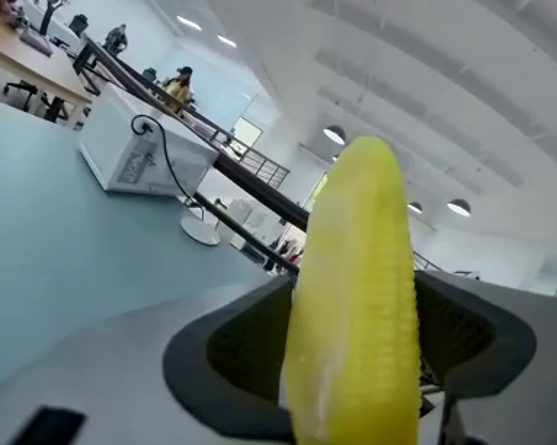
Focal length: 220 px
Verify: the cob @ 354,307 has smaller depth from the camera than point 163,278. Yep.
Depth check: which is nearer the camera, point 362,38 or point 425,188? Point 362,38.
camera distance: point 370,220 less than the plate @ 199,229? Yep.
